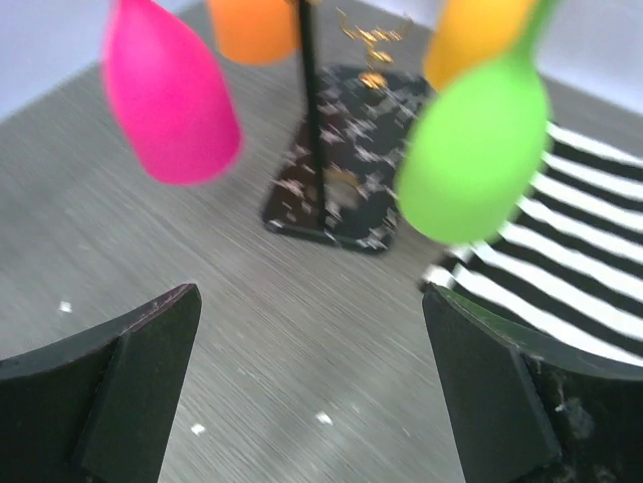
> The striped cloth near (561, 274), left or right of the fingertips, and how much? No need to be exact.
Right 23 cm
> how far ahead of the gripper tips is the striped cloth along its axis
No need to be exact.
14 cm
